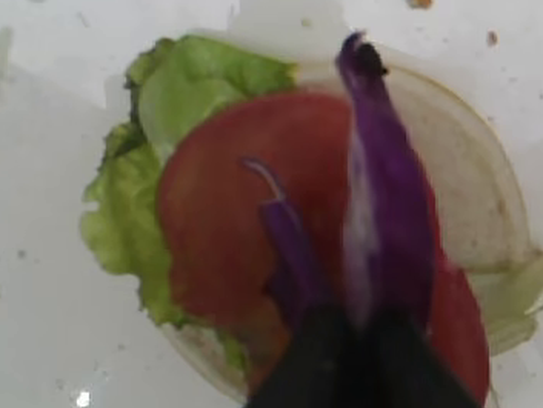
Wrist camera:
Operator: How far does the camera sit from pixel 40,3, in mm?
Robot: Depth: 174 mm.
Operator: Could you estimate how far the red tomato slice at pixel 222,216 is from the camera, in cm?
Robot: 15.2 cm, roughly.
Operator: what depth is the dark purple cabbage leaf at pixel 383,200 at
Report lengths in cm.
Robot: 11.9 cm or so.
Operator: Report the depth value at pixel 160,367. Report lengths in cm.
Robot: I'd estimate 20.6 cm.
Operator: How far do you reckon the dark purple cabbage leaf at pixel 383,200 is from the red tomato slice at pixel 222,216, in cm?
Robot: My estimate is 4.3 cm.
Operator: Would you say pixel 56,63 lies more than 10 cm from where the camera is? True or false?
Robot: true
